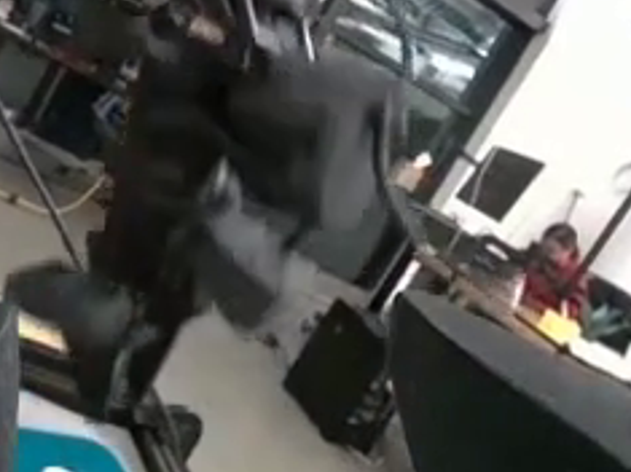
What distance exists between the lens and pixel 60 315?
0.397 metres

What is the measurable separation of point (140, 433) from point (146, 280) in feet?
1.162

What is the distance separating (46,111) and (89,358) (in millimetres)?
3935

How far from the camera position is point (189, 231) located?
430mm

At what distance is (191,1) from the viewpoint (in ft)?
1.402

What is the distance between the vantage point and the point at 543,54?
5.126m

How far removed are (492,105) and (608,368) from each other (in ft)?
7.075

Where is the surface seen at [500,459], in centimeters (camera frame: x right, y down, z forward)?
(1.6, 2.0, 8.6)

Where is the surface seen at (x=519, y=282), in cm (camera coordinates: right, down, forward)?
(79.6, 18.3, 377.4)

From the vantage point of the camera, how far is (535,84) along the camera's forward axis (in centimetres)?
510.2

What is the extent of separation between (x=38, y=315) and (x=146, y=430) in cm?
37.0

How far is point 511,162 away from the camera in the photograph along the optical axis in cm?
412.9

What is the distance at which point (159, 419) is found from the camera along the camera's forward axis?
0.749m

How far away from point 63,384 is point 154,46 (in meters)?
0.389

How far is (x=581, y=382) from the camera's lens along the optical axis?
0.086 meters

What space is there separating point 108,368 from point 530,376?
384 mm

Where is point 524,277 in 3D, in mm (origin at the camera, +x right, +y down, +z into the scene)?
(818, 161, 3781)

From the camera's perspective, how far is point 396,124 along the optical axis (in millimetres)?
425
